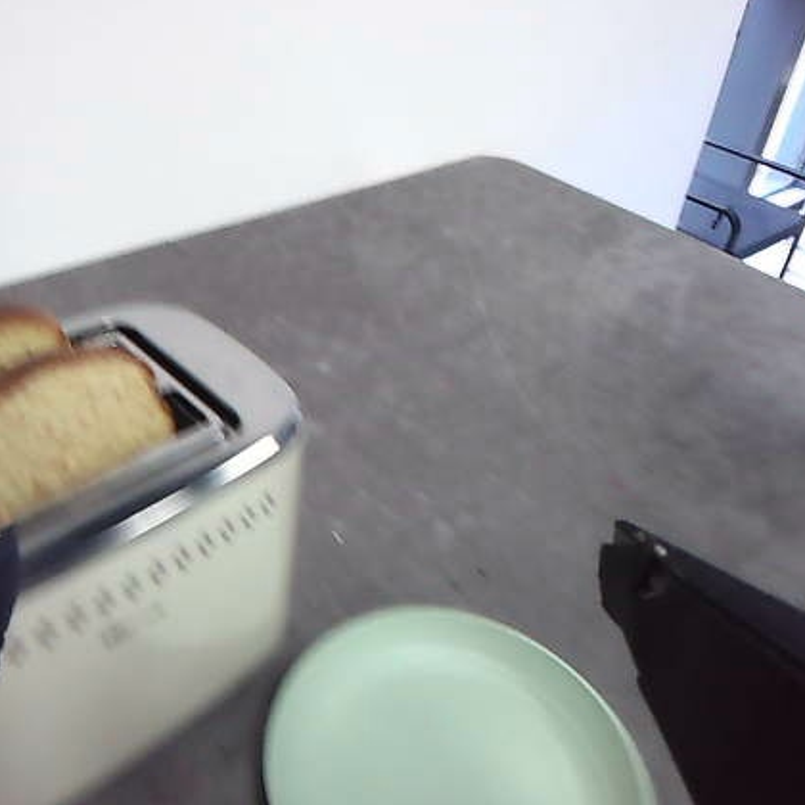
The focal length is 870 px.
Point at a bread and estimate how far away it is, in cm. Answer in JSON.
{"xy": [64, 416], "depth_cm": 37.6}
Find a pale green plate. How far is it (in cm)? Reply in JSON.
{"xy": [426, 721], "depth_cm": 49.8}
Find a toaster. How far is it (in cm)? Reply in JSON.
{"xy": [158, 570], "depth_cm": 39.1}
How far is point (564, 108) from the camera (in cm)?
133.8
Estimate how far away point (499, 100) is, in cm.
122.6
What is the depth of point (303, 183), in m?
1.064
